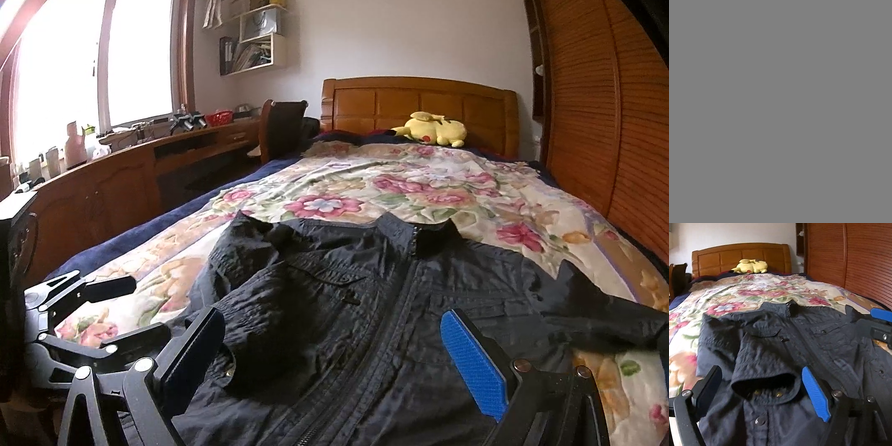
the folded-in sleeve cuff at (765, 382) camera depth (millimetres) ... 215
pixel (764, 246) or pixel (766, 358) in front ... pixel (766, 358)
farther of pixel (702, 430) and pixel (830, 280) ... pixel (830, 280)
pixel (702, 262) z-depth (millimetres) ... 1234
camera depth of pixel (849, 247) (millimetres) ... 876
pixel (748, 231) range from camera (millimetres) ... 1314
